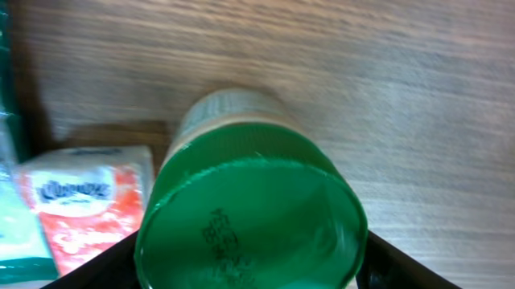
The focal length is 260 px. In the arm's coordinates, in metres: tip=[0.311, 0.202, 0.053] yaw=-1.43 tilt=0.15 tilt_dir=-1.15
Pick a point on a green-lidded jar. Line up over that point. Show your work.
Green-lidded jar: pixel (254, 225)
Where the gripper would land: (239, 162)
Gap right in the image ≈ -0.003 m
Gap up in the image ≈ 0.025 m (as if seen from straight overhead; perspective puts the point's pixel below the landing spot)
Image right, in the arm's axes = (cos(yaw), sin(yaw)) = (cos(-1.43), sin(-1.43)) = (0.140, -0.990)
Image up, in the arm's axes = (-sin(yaw), cos(yaw)) = (0.990, 0.140)
Move = gap right × image right + gap up × image up = -0.003 × (0.140, -0.990) + 0.025 × (0.990, 0.140) = (0.024, 0.006) m
Goal = tip + move = (0.311, 0.202) + (0.024, 0.006) = (0.335, 0.208) m
Distance to move = √(0.024² + 0.006²) = 0.025 m
Lined up before the move (within 0.02 m)? 0.025 ≥ 0.02, so no
